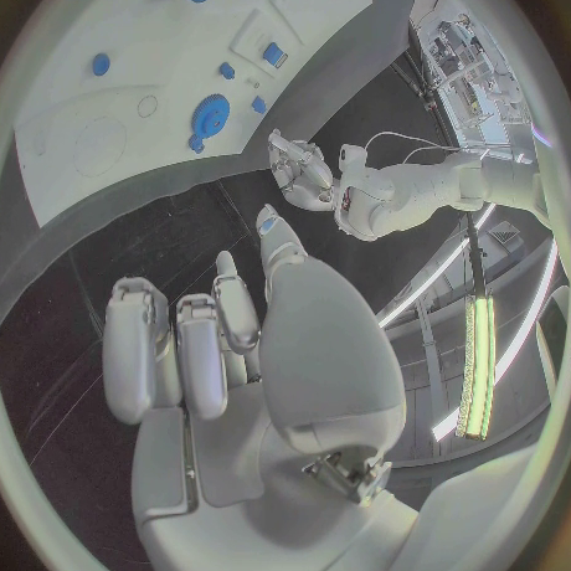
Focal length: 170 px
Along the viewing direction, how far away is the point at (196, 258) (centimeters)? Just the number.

72.3

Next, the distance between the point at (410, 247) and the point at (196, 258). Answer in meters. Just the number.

1.351

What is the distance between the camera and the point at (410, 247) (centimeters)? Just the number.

100.0

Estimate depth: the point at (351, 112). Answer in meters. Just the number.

0.543

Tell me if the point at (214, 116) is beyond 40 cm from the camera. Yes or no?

no

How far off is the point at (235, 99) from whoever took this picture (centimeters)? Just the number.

19.4

